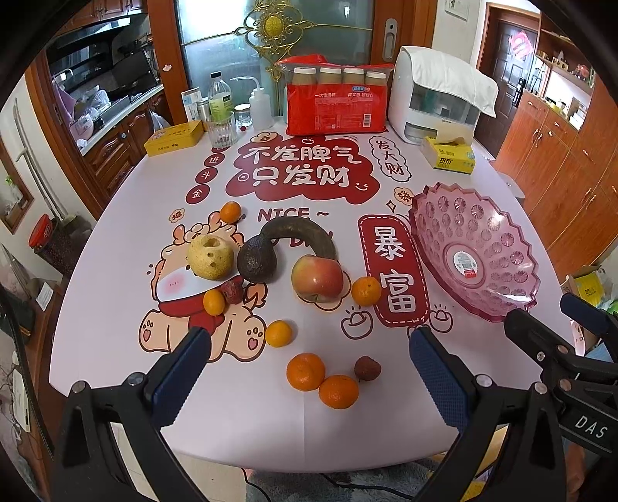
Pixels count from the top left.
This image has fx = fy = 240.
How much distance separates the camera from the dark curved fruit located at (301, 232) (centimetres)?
36.7 centimetres
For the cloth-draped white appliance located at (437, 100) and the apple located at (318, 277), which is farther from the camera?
the cloth-draped white appliance
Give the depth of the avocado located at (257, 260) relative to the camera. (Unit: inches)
12.3 inches
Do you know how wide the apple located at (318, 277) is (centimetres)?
7.0 centimetres
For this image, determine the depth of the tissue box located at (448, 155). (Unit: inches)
18.9 inches
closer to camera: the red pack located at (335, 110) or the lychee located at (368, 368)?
the lychee
